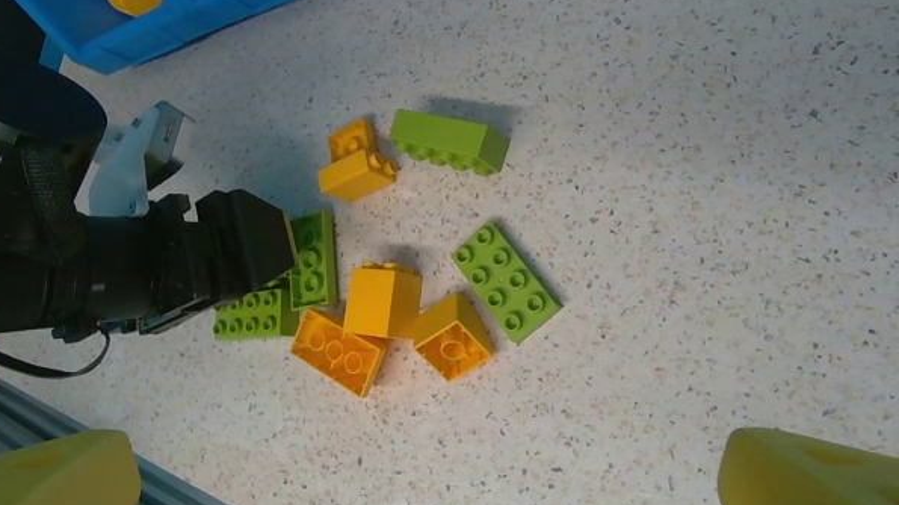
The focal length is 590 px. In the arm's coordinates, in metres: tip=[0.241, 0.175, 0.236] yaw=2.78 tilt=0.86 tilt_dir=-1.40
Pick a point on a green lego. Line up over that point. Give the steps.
Green lego: pixel (503, 281)
Spot straight below the gripper: (666, 409)
Error right in the picture: about -0.075 m
Error up in the picture: about 0.068 m
Picture right, in the arm's axes = (cos(yaw), sin(yaw)) = (cos(2.78), sin(2.78)) = (-0.935, 0.354)
Picture up, in the arm's axes = (-sin(yaw), cos(yaw)) = (-0.354, -0.935)
Move = error right * picture right + error up * picture up = -0.075 * (-0.935, 0.354) + 0.068 * (-0.354, -0.935) = (0.046, -0.090) m
New position = tip + move = (0.241, 0.175) + (0.046, -0.090) = (0.287, 0.085) m
Length of the move = sqrt(0.046^2 + (-0.090)^2) = 0.101 m
Lined up already (within 0.02 m)? 0.101 >= 0.02, so no
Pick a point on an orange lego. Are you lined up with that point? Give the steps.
Orange lego: pixel (346, 357)
Spot straight below the gripper: (666, 409)
Error right in the picture: about -0.175 m
Error up in the picture: about 0.029 m
Picture right, in the arm's axes = (cos(yaw), sin(yaw)) = (cos(2.78), sin(2.78)) = (-0.935, 0.354)
Picture up, in the arm's axes = (-sin(yaw), cos(yaw)) = (-0.354, -0.935)
Move = error right * picture right + error up * picture up = -0.175 * (-0.935, 0.354) + 0.029 * (-0.354, -0.935) = (0.153, -0.089) m
New position = tip + move = (0.241, 0.175) + (0.153, -0.089) = (0.394, 0.086) m
Length of the move = sqrt(0.153^2 + (-0.089)^2) = 0.177 m
Lined up (within 0.02 m)? 0.177 >= 0.02, so no
